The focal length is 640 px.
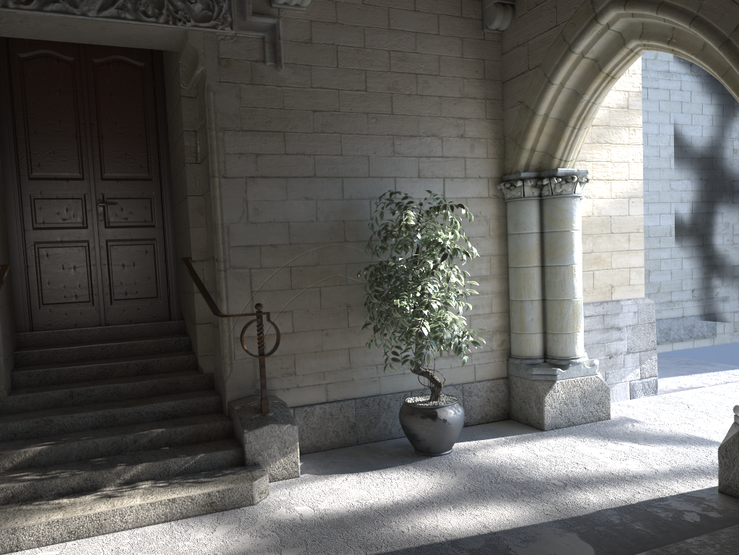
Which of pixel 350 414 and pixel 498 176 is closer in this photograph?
pixel 350 414

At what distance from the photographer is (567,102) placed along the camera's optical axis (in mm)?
4099

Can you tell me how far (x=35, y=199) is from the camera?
441 centimetres

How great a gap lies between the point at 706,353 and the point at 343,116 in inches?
333

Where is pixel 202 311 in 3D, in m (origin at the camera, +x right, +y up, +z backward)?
(-1.07, -0.03, -4.11)

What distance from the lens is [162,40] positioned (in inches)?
148

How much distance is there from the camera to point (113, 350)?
14.3 ft

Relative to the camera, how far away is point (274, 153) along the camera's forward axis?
12.6ft

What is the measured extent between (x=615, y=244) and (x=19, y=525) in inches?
170

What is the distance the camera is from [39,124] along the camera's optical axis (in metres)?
4.40

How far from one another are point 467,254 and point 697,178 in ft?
9.08

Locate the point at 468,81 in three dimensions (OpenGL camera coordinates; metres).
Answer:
(0.68, 1.54, -4.36)

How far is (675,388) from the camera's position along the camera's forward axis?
5371 mm

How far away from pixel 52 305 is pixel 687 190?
504 cm

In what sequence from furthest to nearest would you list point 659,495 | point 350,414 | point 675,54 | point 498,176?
1. point 498,176
2. point 350,414
3. point 675,54
4. point 659,495

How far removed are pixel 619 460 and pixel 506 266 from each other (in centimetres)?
156

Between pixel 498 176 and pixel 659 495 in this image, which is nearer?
pixel 659 495

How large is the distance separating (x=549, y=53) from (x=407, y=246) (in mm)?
1588

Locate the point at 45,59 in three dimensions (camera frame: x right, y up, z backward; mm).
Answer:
(-2227, 1698, -4389)

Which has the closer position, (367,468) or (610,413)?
(367,468)

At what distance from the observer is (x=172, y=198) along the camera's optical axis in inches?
186

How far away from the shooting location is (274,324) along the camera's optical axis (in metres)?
3.57

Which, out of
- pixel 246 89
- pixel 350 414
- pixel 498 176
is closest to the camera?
pixel 246 89
